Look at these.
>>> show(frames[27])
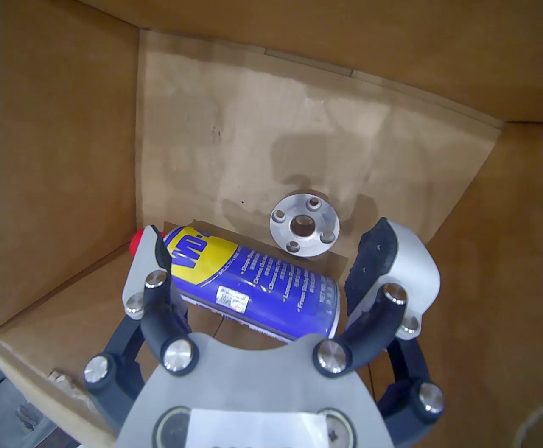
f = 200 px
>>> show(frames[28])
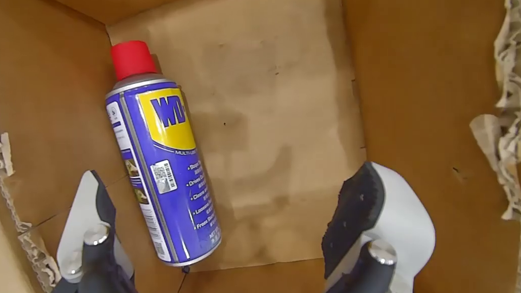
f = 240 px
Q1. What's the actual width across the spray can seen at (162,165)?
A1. Around 0.06 m across.

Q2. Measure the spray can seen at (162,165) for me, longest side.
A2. Around 0.20 m long.

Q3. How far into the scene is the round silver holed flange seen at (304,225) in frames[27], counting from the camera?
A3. 0.17 m, roughly.

